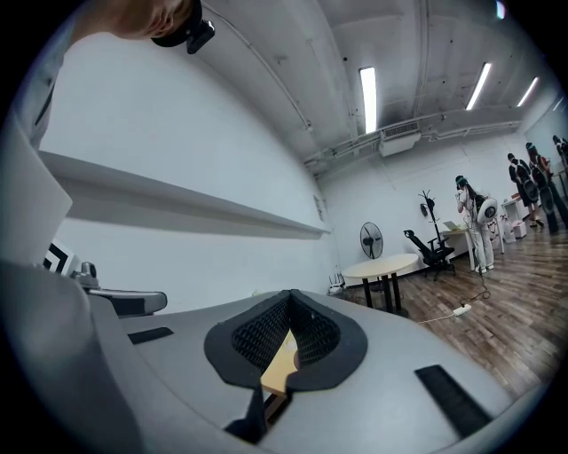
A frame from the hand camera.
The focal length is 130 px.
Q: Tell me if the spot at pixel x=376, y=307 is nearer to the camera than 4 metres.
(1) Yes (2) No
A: 1
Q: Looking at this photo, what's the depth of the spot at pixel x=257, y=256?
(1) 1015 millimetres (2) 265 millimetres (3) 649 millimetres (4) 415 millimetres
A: 1
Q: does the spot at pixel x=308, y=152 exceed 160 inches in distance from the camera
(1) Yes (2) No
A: 2
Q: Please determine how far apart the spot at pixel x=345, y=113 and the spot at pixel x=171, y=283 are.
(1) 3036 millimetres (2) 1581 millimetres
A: 1
